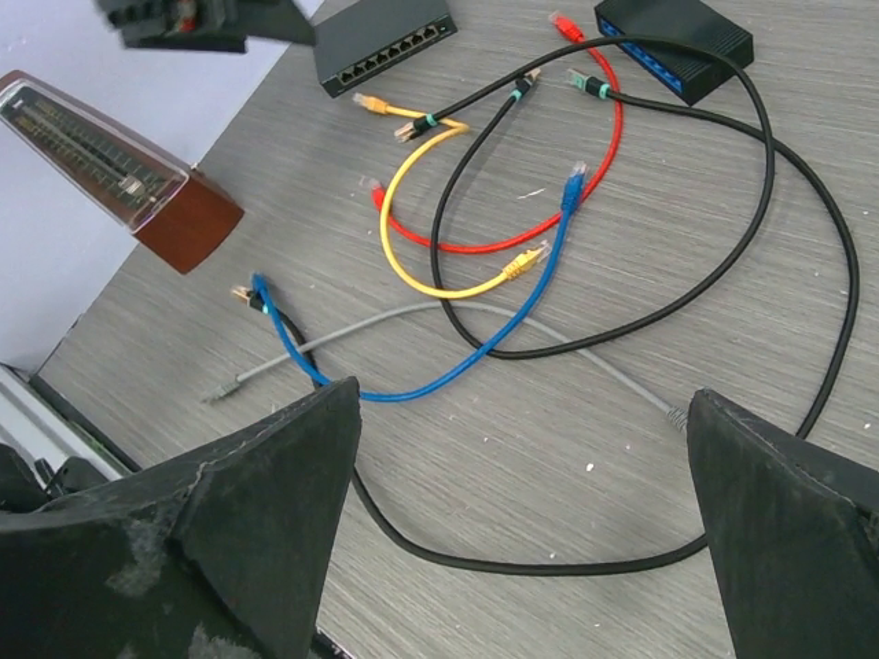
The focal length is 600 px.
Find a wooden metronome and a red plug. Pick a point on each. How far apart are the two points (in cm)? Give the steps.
Wooden metronome: pixel (150, 191), depth ≈ 56.2 cm
Red plug: pixel (574, 35), depth ≈ 56.4 cm
Gap in the image plane ≈ 43.2 cm
Depth gap = 56.4 − 56.2 = 0.2 cm
Total distance = √(gap in the image plane² + depth gap²) = √(43.2² + 0.2²) = 43.2 cm
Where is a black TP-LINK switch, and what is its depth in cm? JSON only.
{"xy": [381, 30], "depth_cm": 63.8}
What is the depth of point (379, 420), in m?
0.472
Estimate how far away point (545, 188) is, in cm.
51.2
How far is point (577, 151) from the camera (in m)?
0.518
